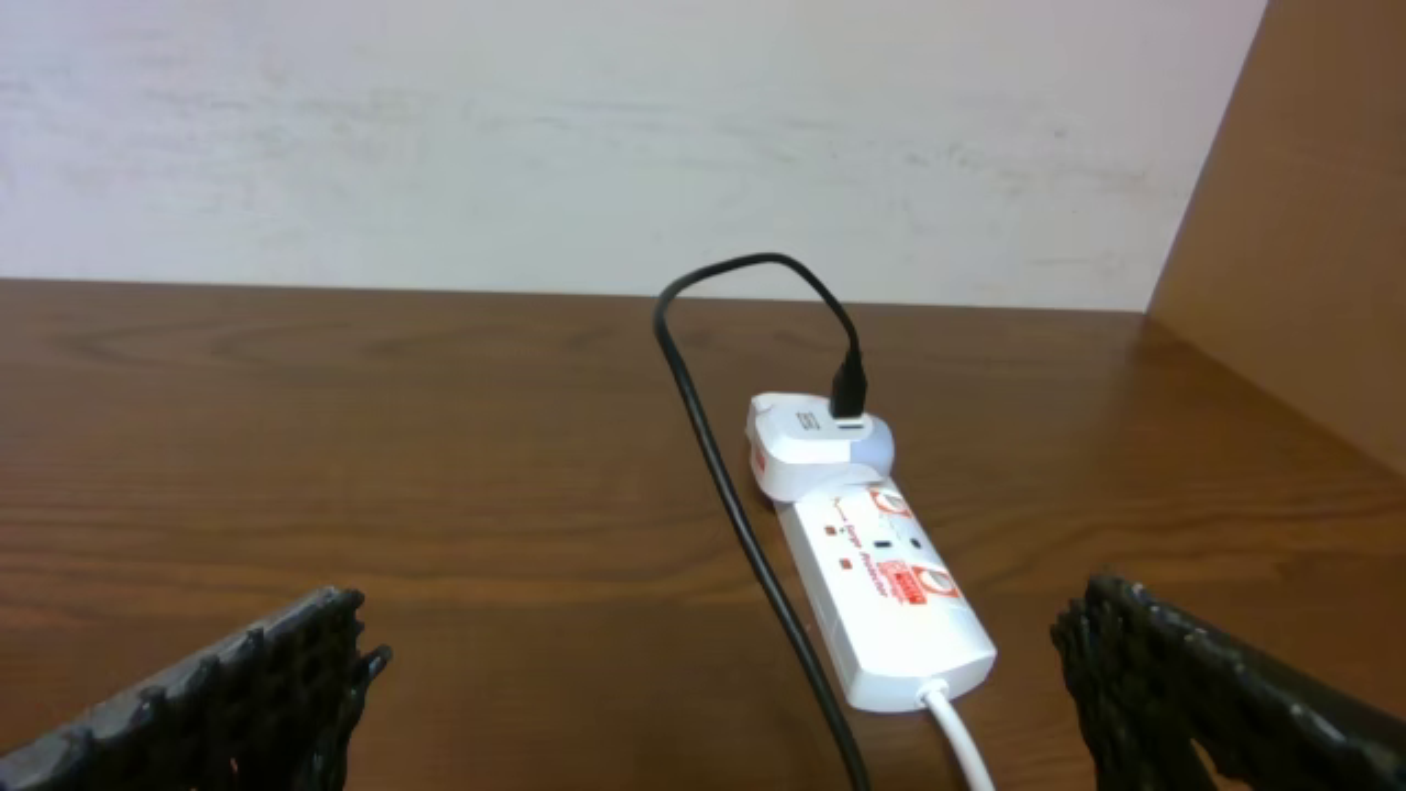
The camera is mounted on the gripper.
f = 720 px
Estimate depth: the white adapter seen at (910, 647).
=> about 28.0cm
What is the maximum extent of the white adapter seen at (910, 647)?
=> about 15.6cm
